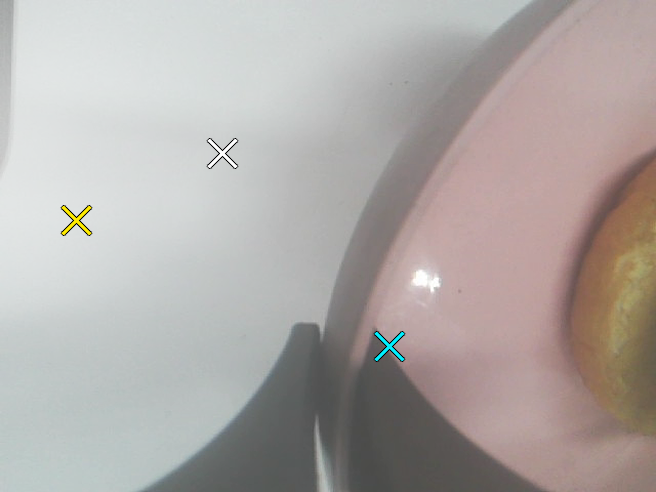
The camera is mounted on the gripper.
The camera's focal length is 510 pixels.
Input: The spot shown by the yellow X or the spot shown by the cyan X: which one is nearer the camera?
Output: spot shown by the cyan X
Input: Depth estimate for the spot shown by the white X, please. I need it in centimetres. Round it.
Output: 20
